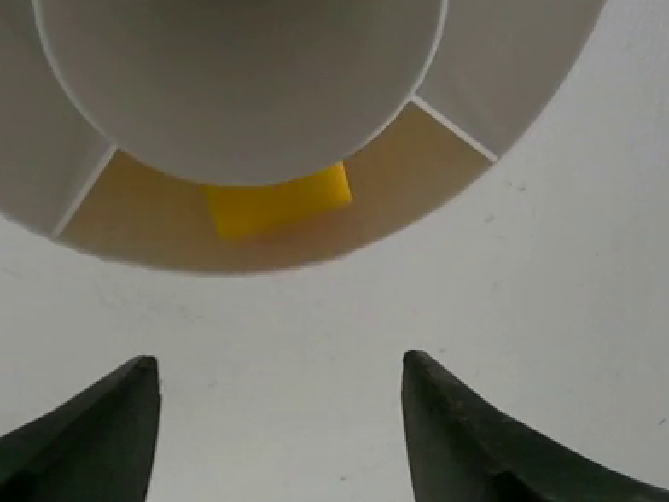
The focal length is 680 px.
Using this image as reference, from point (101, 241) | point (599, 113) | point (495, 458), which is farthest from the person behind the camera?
point (599, 113)

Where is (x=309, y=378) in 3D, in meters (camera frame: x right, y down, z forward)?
(-0.013, 0.068, 0.356)

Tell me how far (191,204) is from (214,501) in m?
0.299

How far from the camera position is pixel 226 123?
0.128m

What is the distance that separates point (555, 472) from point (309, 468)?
0.355 m

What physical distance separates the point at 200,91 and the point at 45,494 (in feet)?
0.273

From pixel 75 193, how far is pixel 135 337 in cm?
17.6

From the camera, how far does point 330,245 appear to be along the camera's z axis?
17.4cm

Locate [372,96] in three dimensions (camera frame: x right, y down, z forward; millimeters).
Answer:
(7, -28, 123)

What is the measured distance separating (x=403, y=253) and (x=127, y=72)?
20.2 cm

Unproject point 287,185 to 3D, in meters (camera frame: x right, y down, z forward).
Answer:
(-0.012, -0.016, 0.166)

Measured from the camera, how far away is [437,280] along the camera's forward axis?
1.065ft

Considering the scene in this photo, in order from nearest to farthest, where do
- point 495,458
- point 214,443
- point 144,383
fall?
point 495,458 < point 144,383 < point 214,443

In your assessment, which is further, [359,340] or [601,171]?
[359,340]

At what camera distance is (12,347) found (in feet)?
0.996

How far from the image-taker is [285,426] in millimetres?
381

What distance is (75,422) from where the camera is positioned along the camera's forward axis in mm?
98

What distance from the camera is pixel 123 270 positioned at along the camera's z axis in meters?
0.286

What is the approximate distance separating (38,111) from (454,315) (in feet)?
0.759

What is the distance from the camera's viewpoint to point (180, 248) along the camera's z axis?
17.1 cm

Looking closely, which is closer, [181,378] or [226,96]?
[226,96]

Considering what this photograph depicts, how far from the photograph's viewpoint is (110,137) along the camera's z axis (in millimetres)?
114
